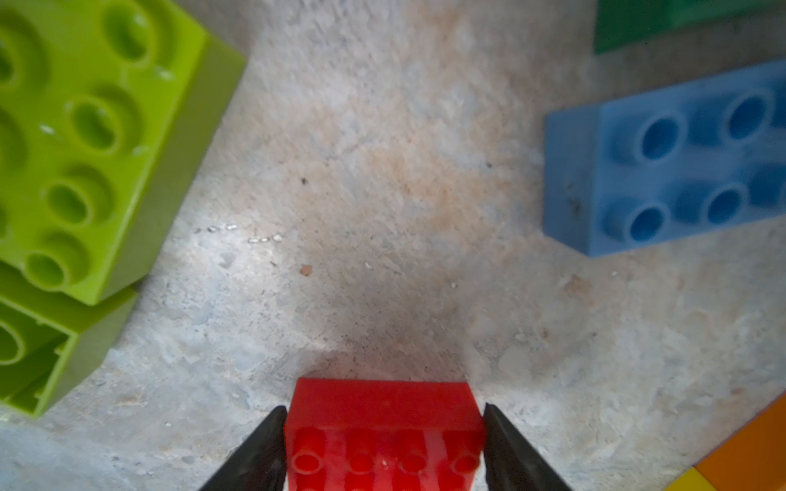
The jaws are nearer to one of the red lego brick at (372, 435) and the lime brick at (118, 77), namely the red lego brick.
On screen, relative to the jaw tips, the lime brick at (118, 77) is higher.
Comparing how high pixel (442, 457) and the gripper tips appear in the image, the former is lower.
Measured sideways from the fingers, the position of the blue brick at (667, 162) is 6.2 cm right.
